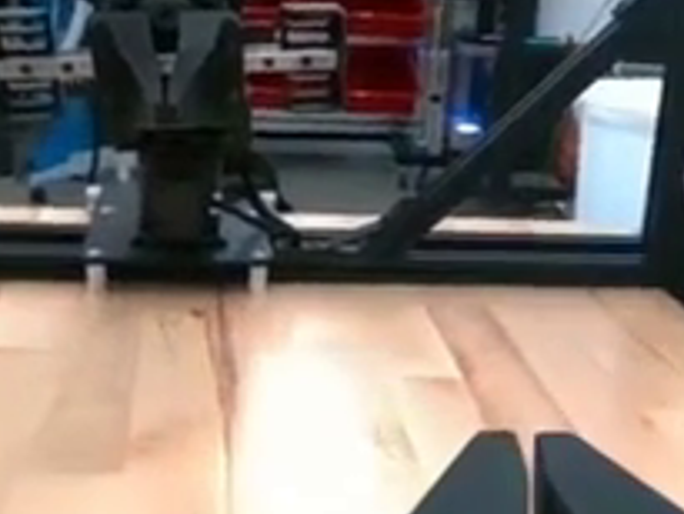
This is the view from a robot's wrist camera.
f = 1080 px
Is it the case that the desk at <198, 405> is closer to the camera than the spot at pixel <278, 272>?
A. Yes B. No
A. Yes

Estimate the distance from the camera to the spot at pixel <442, 181>.
A. 76.9 cm B. 135.4 cm C. 43.7 cm
A. 76.9 cm

Say the depth of the spot at pixel <662, 362>.
A. 67.0 cm B. 112.0 cm
A. 67.0 cm

What is the Euclidean distance between the desk at <198, 405> and the spot at pixel <258, 375>?
A. 9.8 cm B. 2.8 cm C. 5.2 cm
C. 5.2 cm

depth of the spot at pixel <258, 375>
A. 61.6 cm B. 36.9 cm
A. 61.6 cm

